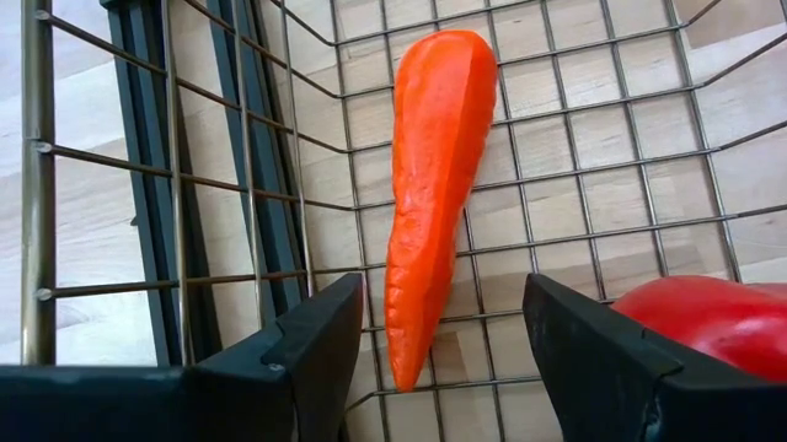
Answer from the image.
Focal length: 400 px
Assuming grippers parked at each side edge of the image and the closer one picks things up, will the left gripper pick up the red pepper near (x=722, y=317)?
A) yes B) no
-> B)
Counting pixel columns from the left edge, does the red pepper near (x=722, y=317) sit in a lower-numbered column than the carrot near (x=446, y=77)?
A) yes B) no
-> B)
